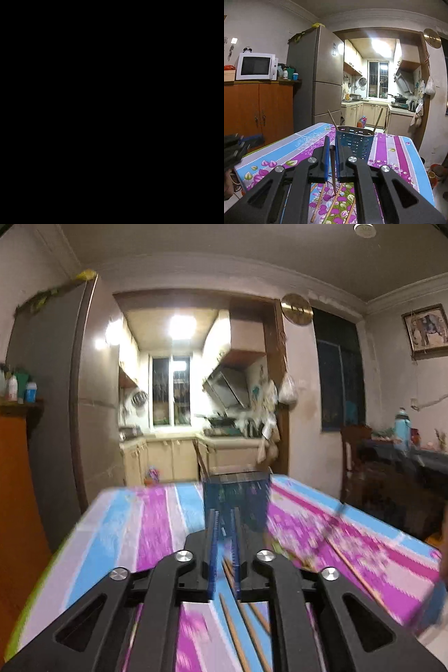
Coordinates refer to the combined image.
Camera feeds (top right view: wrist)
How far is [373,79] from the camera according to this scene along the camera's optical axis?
3467 millimetres

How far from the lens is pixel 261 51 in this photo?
0.885 metres

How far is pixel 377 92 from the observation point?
3.484m

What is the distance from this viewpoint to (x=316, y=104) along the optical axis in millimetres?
1065

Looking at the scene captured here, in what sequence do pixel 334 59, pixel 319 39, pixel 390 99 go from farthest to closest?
pixel 390 99 → pixel 334 59 → pixel 319 39

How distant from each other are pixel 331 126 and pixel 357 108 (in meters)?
1.932

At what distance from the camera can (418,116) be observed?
1.181m

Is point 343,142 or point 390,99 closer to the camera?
point 343,142

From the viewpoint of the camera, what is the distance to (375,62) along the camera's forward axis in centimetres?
329.6

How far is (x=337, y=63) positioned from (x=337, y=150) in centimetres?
135.8

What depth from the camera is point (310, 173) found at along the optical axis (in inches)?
2.56

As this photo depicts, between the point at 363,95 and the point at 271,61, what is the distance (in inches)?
127.40

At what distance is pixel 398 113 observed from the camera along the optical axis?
150.0 centimetres

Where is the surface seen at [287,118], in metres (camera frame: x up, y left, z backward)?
(-0.066, 0.520, -1.057)

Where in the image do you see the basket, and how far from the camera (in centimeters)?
(354, 143), 36.6 centimeters

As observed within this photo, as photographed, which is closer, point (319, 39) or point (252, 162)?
point (252, 162)

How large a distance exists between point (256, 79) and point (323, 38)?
82.5 centimetres

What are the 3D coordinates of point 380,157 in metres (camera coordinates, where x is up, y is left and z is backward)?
(-0.212, -0.207, -0.426)
